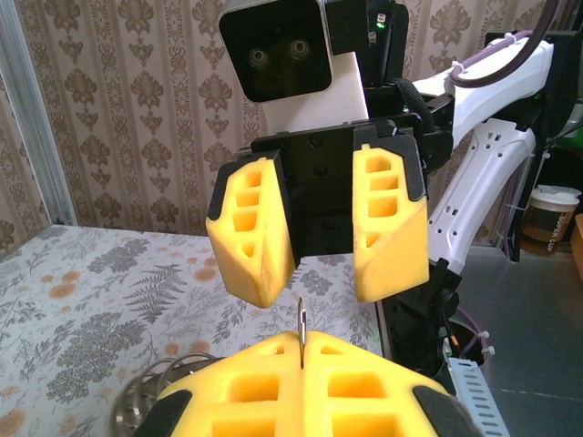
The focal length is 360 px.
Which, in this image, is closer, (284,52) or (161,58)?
(284,52)

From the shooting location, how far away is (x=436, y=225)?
44.8 centimetres

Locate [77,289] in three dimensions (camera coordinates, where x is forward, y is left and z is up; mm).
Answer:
(605, 373, -122)

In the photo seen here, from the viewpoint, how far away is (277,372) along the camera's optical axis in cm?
7.0

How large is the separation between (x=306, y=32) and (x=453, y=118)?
0.694ft

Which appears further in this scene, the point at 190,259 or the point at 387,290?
the point at 190,259

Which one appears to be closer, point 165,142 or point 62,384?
point 62,384

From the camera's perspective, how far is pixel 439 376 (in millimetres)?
465

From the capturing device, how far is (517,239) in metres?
0.731

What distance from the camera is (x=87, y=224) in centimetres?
87.9

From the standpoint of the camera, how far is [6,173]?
2.356 feet

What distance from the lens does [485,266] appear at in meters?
0.711

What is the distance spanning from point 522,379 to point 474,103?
1.249 ft

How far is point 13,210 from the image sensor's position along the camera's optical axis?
0.739 m

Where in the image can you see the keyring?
(300,320)

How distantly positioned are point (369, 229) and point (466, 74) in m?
0.305

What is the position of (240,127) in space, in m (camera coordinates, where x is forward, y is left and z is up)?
(0.725, 0.110, 0.188)

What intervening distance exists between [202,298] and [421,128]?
508 mm
